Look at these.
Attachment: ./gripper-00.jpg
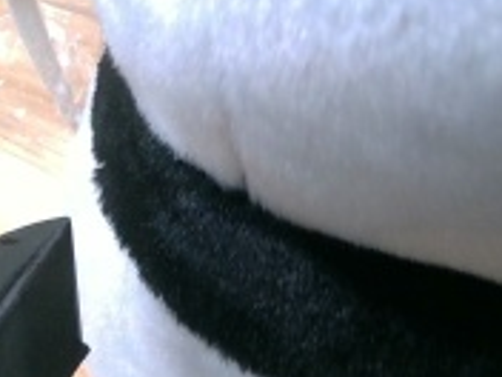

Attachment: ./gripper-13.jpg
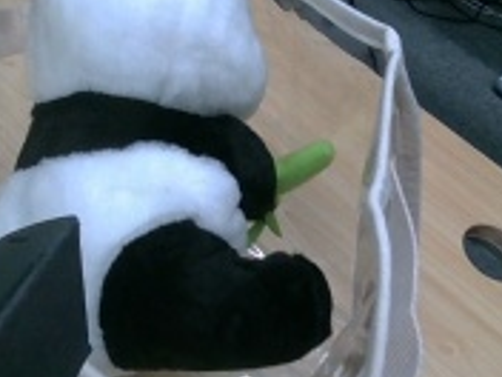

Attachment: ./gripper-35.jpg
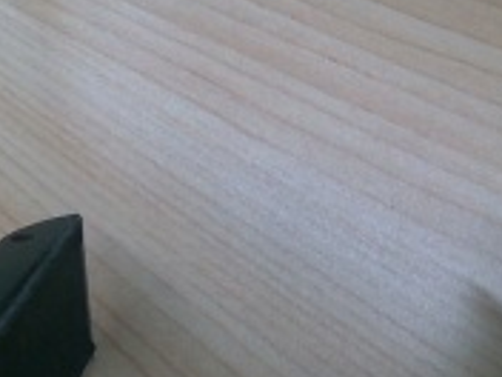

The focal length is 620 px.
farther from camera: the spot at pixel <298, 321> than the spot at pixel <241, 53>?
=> No.
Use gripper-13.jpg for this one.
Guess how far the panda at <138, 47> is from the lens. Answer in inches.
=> Close to 9 inches.
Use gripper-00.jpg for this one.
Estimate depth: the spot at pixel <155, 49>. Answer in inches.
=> Looks like 3 inches.
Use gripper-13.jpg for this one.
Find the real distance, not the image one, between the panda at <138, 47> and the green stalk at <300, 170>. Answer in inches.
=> Around 4 inches.
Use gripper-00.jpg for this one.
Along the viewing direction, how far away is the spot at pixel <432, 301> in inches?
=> Approximately 4 inches.
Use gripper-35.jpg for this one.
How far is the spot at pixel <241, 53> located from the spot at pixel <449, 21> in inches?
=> roughly 2 inches
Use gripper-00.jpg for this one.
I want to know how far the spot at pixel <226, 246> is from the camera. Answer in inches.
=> Somewhere near 4 inches.
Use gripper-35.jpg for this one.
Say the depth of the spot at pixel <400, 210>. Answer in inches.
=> It's roughly 5 inches from the lens.
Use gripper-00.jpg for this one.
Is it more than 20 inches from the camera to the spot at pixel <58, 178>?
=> No.
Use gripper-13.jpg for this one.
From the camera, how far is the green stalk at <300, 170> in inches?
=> It's 12 inches away.
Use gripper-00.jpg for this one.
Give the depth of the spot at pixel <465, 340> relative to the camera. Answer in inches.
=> I'd say 4 inches.
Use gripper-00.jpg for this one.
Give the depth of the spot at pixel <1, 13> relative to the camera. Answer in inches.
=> 14 inches.
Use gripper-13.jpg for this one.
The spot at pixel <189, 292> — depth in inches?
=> Around 9 inches.
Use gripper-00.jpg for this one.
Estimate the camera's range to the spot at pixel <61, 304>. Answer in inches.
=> That's 4 inches.
